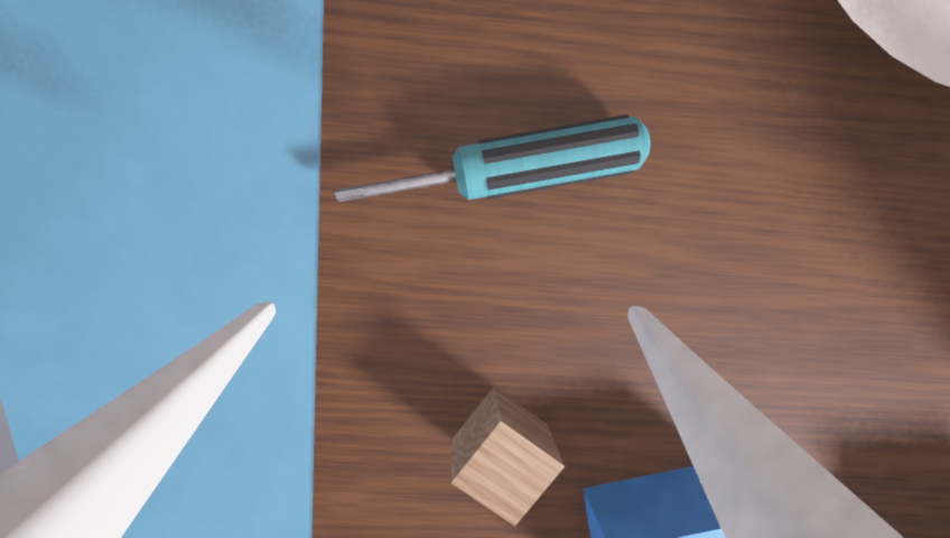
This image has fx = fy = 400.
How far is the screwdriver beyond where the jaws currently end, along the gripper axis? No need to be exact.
Roughly 51 mm.
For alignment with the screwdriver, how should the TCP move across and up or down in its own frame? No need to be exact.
24 mm to the right, 26 mm up.
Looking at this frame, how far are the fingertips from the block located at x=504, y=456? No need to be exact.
Roughly 67 mm.
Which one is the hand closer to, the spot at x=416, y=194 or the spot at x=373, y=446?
The spot at x=416, y=194.
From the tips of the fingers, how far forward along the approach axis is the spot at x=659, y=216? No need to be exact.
Roughly 65 mm.
